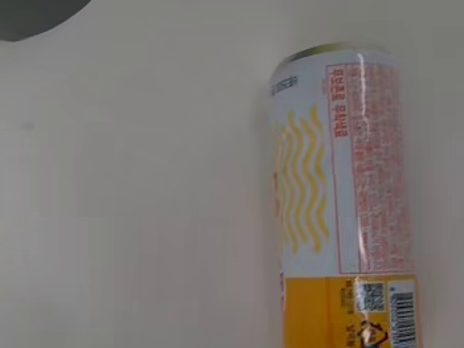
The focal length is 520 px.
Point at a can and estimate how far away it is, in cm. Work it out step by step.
Position in the image: (344, 244)
Endpoints: (278, 230), (411, 219)
Span in pixels = √((411 - 278)² + (230 - 219)²) = 133 px
Actual span ≈ 4.9 cm
Distance = focal length · actual span / span in pixels = 520 · 4.9 / 133 = 19.2 cm
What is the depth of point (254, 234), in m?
0.248
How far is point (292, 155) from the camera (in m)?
0.200
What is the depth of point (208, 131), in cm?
26.0
